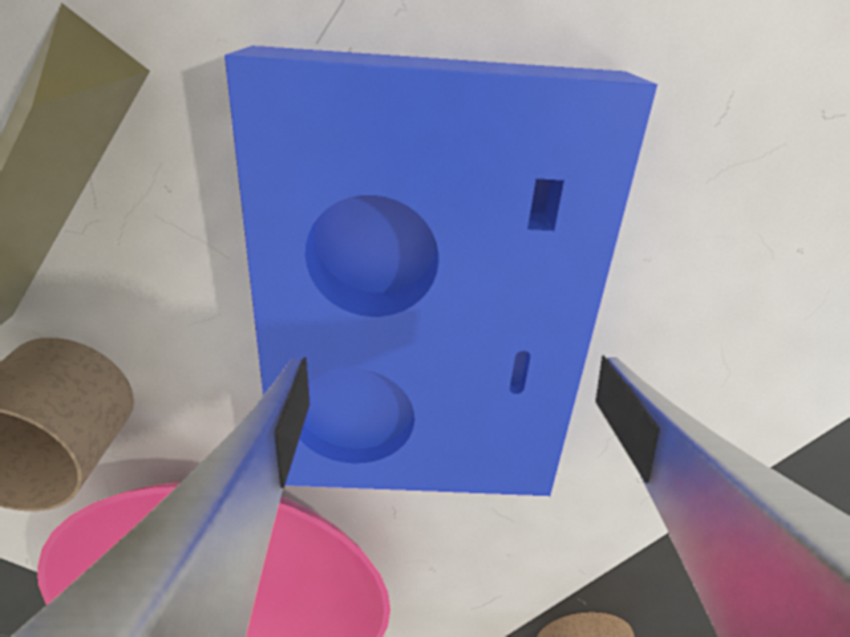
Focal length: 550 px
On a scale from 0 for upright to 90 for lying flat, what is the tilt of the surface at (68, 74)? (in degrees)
about 0°
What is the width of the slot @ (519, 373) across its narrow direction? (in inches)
about 0.2 inches
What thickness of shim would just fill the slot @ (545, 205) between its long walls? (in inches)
about 0.3 inches
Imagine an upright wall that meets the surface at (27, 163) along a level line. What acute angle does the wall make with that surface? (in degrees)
about 0°
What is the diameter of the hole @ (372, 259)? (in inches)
about 1.5 inches
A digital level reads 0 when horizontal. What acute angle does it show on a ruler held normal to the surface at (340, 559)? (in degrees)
about 60°
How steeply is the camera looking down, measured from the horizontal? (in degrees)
about 59°
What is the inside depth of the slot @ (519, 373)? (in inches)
about 0.2 inches
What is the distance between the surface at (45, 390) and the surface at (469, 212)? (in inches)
about 6.0 inches
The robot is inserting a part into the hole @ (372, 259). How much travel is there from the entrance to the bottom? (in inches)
about 0.6 inches
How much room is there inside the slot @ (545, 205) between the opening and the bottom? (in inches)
about 0.6 inches
